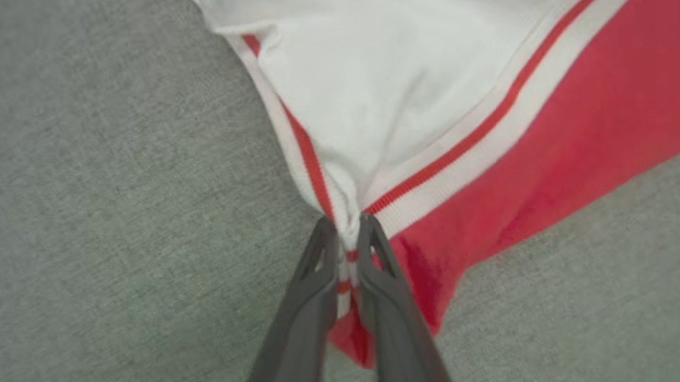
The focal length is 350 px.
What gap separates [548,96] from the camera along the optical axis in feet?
0.401

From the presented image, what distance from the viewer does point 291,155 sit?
111 millimetres

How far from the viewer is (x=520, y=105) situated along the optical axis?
12.0 centimetres

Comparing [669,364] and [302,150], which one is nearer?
[302,150]

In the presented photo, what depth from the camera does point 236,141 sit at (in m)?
0.121

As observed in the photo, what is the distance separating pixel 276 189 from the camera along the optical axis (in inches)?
4.80

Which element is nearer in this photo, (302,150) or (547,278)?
(302,150)

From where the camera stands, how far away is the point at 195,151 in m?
0.121

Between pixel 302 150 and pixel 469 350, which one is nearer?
pixel 302 150

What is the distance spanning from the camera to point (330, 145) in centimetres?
10.4

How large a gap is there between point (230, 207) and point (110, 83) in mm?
60

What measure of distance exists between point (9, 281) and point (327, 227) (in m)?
0.121

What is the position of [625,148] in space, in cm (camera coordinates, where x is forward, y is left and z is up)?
(12.6, -10.4, 1.5)

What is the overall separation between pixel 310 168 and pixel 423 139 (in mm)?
39

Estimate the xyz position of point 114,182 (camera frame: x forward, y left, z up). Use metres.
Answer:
(0.120, 0.079, 0.003)

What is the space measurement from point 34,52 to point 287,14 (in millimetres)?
91

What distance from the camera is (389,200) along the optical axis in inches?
4.59

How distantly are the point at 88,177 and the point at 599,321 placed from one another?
0.197 m

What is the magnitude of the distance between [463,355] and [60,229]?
0.503ft

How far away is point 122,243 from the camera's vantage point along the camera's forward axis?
12.0 cm

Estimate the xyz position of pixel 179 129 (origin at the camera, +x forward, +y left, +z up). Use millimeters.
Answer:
(120, 55, 21)
